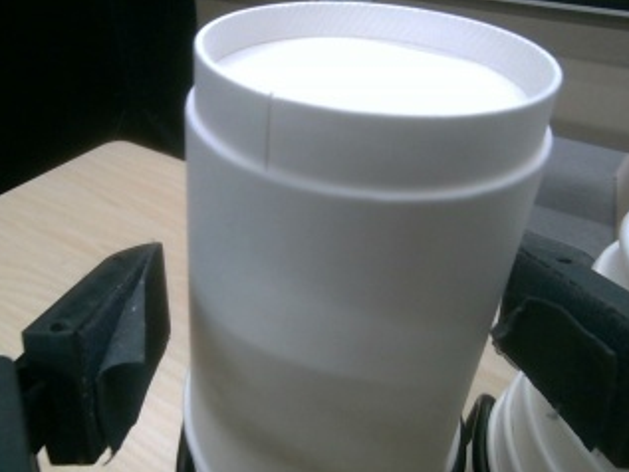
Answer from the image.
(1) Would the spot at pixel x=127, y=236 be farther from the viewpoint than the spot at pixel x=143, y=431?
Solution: Yes
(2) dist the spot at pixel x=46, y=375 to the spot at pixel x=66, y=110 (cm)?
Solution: 128.2
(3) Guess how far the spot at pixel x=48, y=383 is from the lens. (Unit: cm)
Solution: 6.2
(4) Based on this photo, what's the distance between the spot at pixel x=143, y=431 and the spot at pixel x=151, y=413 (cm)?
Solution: 1.3
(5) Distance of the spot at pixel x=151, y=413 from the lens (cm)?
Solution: 28.6
